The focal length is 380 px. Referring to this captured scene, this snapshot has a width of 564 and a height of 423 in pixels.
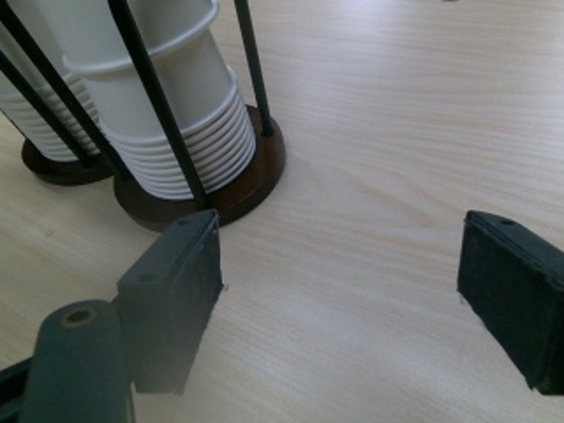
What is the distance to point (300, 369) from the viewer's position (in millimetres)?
159

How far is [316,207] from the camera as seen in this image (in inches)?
8.36

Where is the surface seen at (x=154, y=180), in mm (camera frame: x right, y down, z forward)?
(-68, -16, 209)

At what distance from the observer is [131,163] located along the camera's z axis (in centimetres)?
20.7

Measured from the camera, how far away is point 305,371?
15.8cm

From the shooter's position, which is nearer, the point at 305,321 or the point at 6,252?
the point at 305,321

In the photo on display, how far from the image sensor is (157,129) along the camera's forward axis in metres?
0.183

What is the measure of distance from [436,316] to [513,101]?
0.528ft

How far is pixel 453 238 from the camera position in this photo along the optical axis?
18.3 cm

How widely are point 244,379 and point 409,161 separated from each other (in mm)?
148

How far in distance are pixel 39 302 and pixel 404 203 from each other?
0.657 feet

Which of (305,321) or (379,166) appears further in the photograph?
(379,166)

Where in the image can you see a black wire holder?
[245,182]

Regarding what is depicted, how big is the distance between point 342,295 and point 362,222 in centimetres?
4.3

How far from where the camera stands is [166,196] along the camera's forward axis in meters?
0.218

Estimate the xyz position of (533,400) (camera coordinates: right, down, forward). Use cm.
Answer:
(9.2, 7.0, 13.4)

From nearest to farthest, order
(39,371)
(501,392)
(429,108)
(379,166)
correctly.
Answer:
(39,371) < (501,392) < (379,166) < (429,108)

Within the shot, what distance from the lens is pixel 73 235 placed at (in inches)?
9.28
